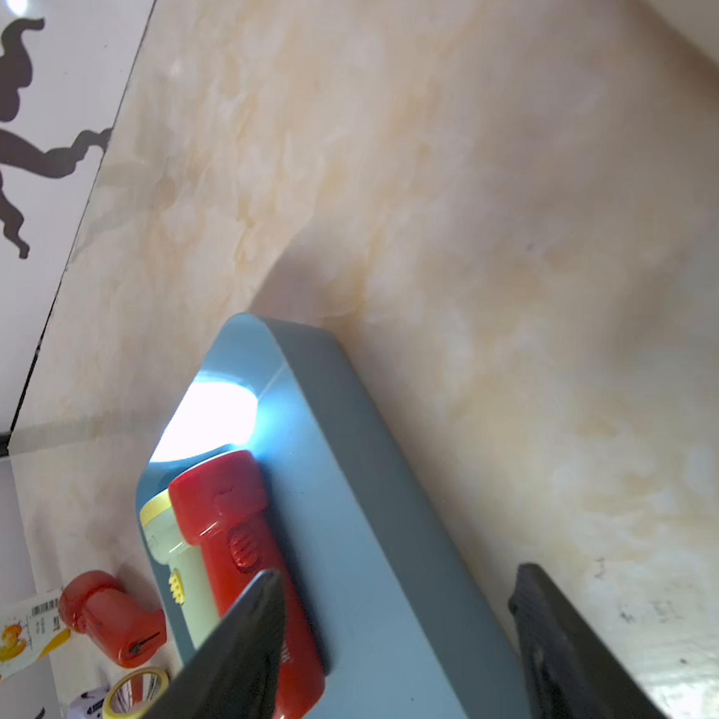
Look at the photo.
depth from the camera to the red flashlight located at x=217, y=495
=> About 0.213 m.
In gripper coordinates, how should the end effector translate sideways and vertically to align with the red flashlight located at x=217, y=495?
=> 0.094 m left / 0.067 m down.
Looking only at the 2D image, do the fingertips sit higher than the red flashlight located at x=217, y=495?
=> No.
